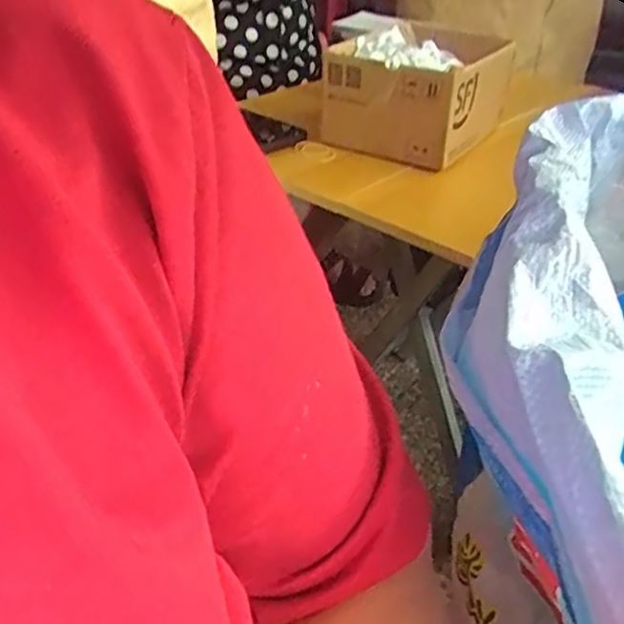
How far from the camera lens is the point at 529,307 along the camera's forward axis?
0.798 ft

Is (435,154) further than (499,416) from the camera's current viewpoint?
Yes

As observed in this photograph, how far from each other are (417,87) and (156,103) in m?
0.541

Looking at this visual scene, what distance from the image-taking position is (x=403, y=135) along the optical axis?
2.241 feet

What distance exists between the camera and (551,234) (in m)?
0.273

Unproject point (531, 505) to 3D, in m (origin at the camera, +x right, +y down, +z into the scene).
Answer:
(0.079, 0.069, 0.233)

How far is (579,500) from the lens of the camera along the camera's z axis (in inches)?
7.06

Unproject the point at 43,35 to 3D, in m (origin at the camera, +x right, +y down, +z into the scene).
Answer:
(-0.056, -0.057, 0.135)

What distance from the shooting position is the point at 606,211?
42.7cm

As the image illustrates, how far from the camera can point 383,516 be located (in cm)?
22.0

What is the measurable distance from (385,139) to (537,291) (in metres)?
0.480

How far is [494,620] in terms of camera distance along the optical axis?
360 millimetres

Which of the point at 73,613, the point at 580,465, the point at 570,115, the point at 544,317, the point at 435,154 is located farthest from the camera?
the point at 435,154

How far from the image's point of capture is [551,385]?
0.207 metres

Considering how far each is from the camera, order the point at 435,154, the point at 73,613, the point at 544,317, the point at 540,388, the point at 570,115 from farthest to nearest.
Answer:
the point at 435,154 → the point at 570,115 → the point at 544,317 → the point at 540,388 → the point at 73,613

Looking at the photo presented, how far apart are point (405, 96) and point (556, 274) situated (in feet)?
1.460

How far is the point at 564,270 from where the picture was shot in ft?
0.853

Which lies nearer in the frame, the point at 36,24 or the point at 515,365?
the point at 36,24

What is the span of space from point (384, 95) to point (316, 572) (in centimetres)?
54.5

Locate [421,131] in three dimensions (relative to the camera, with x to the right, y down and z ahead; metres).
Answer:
(0.112, -0.185, 0.667)

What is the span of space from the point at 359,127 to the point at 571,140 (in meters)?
0.387

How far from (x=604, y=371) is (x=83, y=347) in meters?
0.179

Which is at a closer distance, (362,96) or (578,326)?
(578,326)
